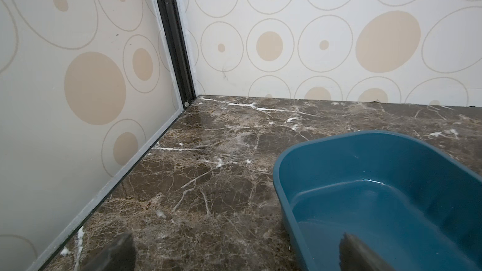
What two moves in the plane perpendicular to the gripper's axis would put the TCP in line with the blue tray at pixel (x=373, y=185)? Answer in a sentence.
Shift 16.2 cm right and 7.9 cm down.
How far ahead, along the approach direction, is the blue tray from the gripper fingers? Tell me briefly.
12.7 cm ahead.
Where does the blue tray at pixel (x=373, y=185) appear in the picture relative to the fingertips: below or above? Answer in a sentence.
In the picture, the blue tray at pixel (x=373, y=185) is above the fingertips.
